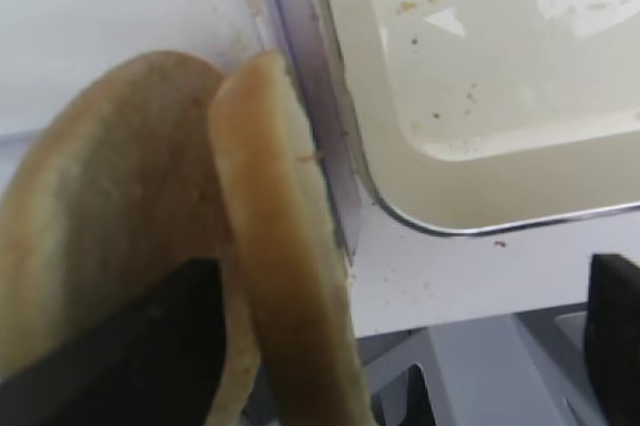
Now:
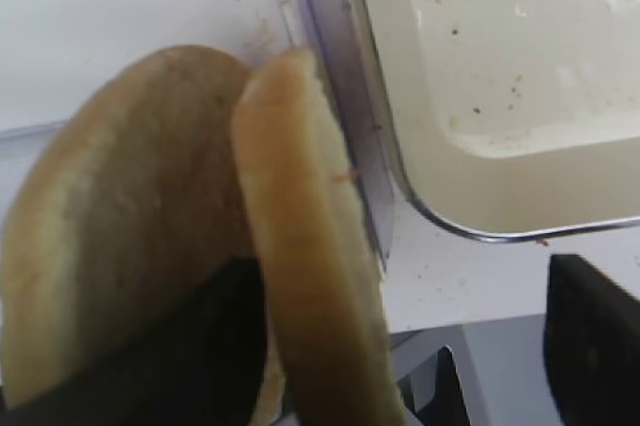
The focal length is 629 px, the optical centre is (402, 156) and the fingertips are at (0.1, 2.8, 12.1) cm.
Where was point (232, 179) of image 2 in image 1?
[208, 170]
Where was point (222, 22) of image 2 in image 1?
[197, 33]
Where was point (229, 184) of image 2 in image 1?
[205, 179]
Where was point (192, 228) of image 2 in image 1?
[170, 217]
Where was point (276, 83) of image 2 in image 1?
[248, 79]
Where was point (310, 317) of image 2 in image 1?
[278, 279]
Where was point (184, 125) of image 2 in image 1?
[164, 123]
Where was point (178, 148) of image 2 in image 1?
[158, 143]
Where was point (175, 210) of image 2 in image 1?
[155, 200]
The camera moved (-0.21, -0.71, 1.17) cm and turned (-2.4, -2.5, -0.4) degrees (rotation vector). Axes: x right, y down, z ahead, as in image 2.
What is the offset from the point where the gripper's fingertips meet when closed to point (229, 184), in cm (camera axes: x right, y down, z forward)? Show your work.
Match in image 1: (205, 179)
Lens distortion: small
With the camera's turn undone = (205, 179) rotated by (2.4, 2.5, 0.4) degrees = (235, 151)
Disparity in y = 151 - 184 = -33 px
Pixels from centre = 151 - 156 = -5 px
Depth = (focal length * move down - pixels from centre * move ahead) / disparity = (629 * (-0.71) - (-5) * 1.17) / (-33) = (-446.59 - (-5.85)) / (-33) = -440.74 / (-33) = 13.4 cm
Right of the camera = (x - centre x) * depth / focal length = (229 - 402) * 13.4 / 629 = -3.7 cm
Down from the camera = (y - centre y) * depth / focal length = (184 - 156) * 13.4 / 629 = 0.6 cm
From the fingertips = (right, down, depth) - fingertips = (-3.7, 0.6, 13.4) - (0.1, 2.8, 12.1) = (-3.8, -2.2, 1.3) cm
Would closing now pinch that exact spot? no
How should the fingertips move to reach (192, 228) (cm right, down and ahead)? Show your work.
Match in image 1: (170, 217)
Lens distortion: small
With the camera's turn undone = (170, 217) rotated by (2.4, 2.5, 0.4) degrees = (201, 188)
Disparity in y = 188 - 228 = -40 px
Pixels from centre = 188 - 156 = 32 px
Depth = (focal length * move down - pixels from centre * move ahead) / disparity = (629 * (-0.71) - 32 * 1.17) / (-40) = (-446.59 - 37.44) / (-40) = -484.03 / (-40) = 12.1 cm
Right of the camera = (x - centre x) * depth / focal length = (192 - 402) * 12.1 / 629 = -4.0 cm
Down from the camera = (y - centre y) * depth / focal length = (228 - 156) * 12.1 / 629 = 1.4 cm
From the fingertips = (right, down, depth) - fingertips = (-4.0, 1.4, 12.1) - (0.1, 2.8, 12.1) = (-4.1, -1.4, 0.0) cm
Would closing now pinch that exact spot? maybe
